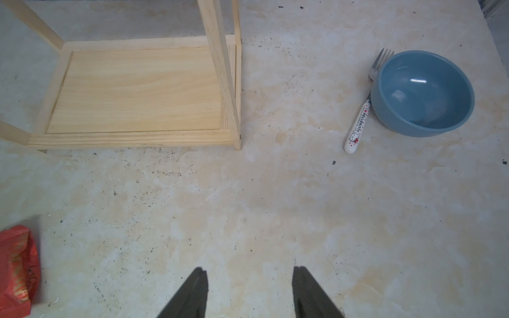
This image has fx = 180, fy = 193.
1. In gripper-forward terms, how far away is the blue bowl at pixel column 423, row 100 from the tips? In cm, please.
21
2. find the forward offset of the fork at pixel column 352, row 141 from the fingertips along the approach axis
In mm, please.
175
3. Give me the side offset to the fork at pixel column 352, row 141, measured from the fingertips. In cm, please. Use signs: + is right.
+14
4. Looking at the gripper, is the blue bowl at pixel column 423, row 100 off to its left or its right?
right
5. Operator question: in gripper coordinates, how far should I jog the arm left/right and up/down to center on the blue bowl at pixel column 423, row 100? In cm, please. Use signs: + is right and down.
[+25, -6]
